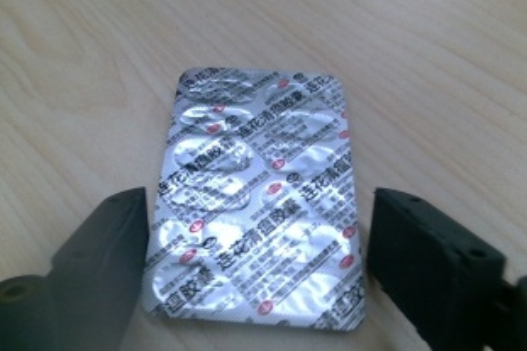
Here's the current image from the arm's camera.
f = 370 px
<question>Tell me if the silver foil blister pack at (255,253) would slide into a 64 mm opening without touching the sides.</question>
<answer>Yes</answer>
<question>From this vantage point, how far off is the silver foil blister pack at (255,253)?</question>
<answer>Looks like 9.8 cm.</answer>
